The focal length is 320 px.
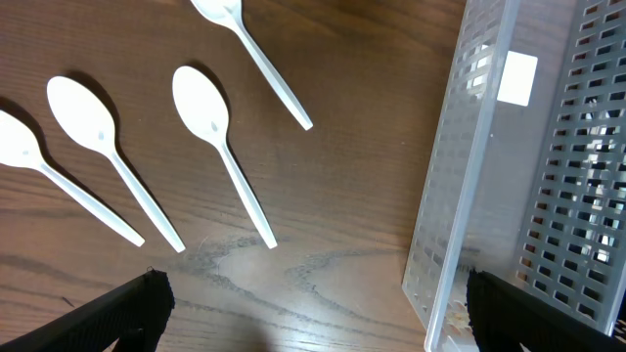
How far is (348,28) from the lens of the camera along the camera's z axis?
0.272 metres

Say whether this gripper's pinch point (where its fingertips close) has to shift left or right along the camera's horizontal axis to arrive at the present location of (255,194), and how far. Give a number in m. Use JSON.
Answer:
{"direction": "left", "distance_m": 0.051}

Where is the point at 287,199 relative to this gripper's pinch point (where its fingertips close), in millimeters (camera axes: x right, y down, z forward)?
(-24, -13, 187)

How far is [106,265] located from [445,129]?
316 millimetres

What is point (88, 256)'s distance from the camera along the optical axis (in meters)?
0.272

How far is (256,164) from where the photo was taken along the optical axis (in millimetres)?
276

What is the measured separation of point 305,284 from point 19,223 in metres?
0.249

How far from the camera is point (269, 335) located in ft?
0.963

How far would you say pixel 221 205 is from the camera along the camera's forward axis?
278mm

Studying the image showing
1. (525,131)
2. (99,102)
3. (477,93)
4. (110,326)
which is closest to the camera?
(110,326)

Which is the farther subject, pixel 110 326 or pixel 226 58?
pixel 226 58

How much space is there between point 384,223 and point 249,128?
14.8cm

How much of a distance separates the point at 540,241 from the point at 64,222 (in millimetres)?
414

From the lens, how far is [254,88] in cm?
27.0

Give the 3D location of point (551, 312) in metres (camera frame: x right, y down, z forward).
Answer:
(0.049, 0.029, 0.066)

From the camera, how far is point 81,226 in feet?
0.882

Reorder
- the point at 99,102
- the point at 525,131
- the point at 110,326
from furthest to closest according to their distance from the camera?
the point at 525,131, the point at 99,102, the point at 110,326

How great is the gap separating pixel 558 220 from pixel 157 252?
13.55 inches

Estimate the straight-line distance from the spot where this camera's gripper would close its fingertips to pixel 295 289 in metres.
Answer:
0.209

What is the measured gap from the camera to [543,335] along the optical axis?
6.3 cm

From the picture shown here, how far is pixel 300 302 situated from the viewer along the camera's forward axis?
0.293m

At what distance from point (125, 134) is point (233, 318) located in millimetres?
186

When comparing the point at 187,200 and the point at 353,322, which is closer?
the point at 187,200

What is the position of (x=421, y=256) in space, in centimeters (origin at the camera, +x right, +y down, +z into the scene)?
(8.8, 6.7, 26.4)

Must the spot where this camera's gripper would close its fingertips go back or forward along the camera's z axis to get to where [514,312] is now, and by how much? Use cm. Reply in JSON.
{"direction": "back", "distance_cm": 2.3}

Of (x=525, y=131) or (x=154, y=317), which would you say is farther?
(x=525, y=131)

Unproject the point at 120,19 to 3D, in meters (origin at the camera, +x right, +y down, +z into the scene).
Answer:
(-0.158, -0.128, 0.255)
